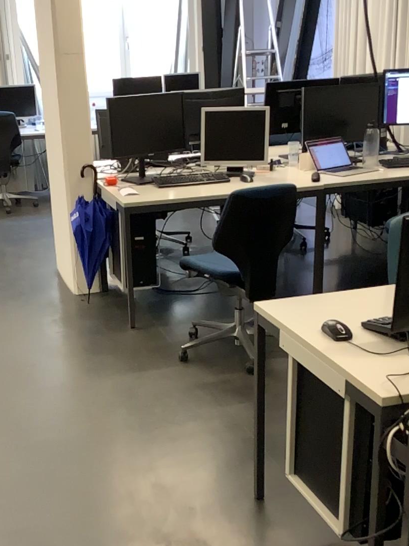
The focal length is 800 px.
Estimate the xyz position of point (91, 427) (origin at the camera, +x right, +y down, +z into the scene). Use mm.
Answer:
(-484, 660, 3362)

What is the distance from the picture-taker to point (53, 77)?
4.91 m

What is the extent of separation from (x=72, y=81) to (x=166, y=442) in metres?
2.62

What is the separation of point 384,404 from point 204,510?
1048 mm

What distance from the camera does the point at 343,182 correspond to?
4.50m

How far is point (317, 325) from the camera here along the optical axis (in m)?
2.40

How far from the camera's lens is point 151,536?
2.59m

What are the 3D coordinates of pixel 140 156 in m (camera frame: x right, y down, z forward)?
(-0.40, -0.72, 5.00)

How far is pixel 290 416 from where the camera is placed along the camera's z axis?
8.29ft

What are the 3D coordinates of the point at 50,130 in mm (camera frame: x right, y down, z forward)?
(-959, -885, 4974)

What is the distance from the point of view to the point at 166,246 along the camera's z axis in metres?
4.37

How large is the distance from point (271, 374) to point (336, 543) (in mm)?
554

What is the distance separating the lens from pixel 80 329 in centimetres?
454

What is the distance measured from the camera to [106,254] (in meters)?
4.81

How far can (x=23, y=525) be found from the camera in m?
2.65
